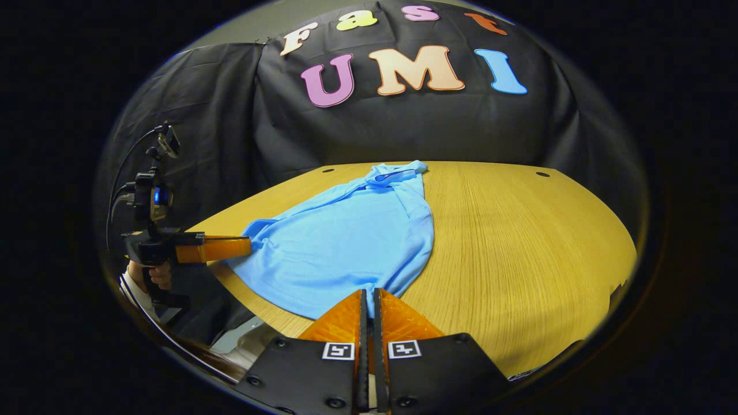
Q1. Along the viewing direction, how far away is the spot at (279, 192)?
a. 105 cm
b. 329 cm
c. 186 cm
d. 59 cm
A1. d. 59 cm

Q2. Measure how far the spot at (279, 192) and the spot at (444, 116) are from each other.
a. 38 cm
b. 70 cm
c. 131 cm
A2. b. 70 cm

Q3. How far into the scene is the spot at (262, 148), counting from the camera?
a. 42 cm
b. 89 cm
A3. b. 89 cm

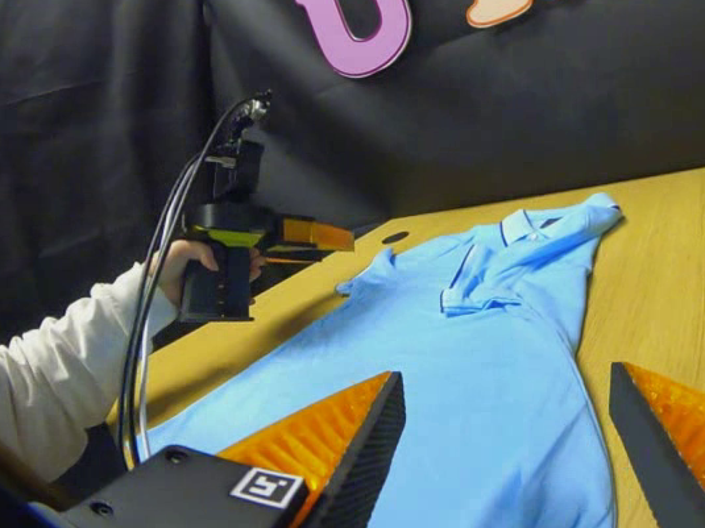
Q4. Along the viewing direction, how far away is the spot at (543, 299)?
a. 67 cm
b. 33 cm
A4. b. 33 cm

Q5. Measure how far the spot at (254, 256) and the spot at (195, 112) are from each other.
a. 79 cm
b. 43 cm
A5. a. 79 cm

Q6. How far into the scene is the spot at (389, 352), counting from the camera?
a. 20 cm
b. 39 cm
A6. b. 39 cm

